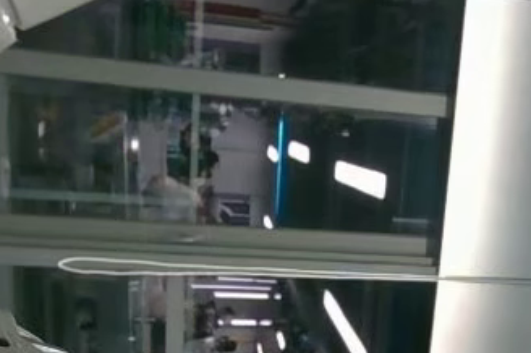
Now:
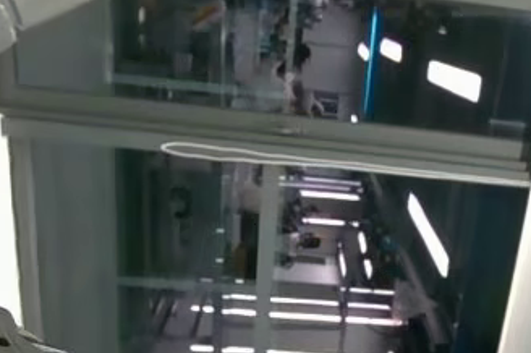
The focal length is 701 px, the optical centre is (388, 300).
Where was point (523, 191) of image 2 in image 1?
[431, 286]
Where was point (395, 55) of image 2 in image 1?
[303, 157]
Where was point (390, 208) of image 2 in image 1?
[307, 306]
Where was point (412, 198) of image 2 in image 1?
[327, 295]
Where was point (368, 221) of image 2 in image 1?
[285, 320]
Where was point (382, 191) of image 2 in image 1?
[298, 291]
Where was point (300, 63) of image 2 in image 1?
[209, 168]
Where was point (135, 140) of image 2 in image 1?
[34, 256]
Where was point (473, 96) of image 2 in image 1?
[379, 193]
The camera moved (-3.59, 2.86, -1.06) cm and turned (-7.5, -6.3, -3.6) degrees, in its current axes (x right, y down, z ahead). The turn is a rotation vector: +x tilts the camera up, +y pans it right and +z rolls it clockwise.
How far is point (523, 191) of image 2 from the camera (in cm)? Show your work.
In image 1: (431, 286)
Lens distortion: small
Corrected for the turn = (431, 286) rotated by (7.5, 6.3, 3.6) degrees = (514, 198)
Parallax in x = 514 - 523 = -9 px, too small to triangulate
Depth by eye ~ 338.1 cm
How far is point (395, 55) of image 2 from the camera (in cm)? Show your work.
In image 1: (303, 157)
Lens distortion: small
Corrected for the turn = (303, 157) rotated by (7.5, 6.3, 3.6) degrees = (391, 57)
Parallax in x = 391 - 395 = -4 px, too small to triangulate
Depth by eye ~ 330.3 cm
